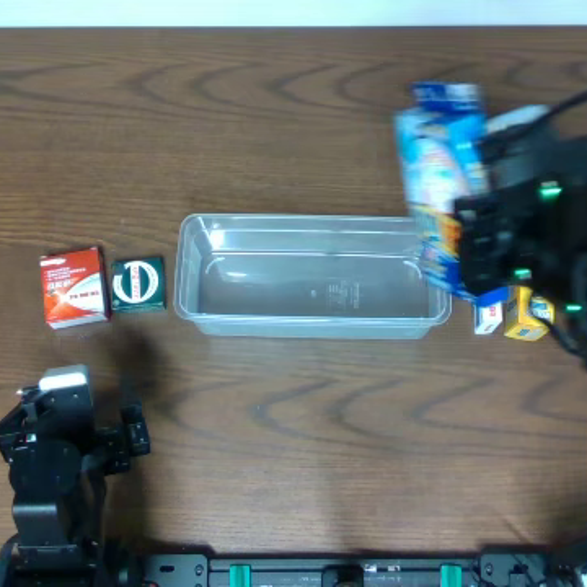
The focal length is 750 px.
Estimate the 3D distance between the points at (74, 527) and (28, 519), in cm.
5.4
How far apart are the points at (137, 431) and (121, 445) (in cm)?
2.6
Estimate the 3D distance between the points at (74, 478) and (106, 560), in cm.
13.8
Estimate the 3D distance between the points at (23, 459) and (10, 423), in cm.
12.0
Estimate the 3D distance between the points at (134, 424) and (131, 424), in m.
0.003
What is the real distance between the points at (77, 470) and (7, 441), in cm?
16.2
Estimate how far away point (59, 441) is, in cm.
62.1
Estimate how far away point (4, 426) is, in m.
0.712
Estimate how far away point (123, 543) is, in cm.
72.6
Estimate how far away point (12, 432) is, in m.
0.716
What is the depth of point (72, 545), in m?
0.603
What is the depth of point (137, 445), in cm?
76.2
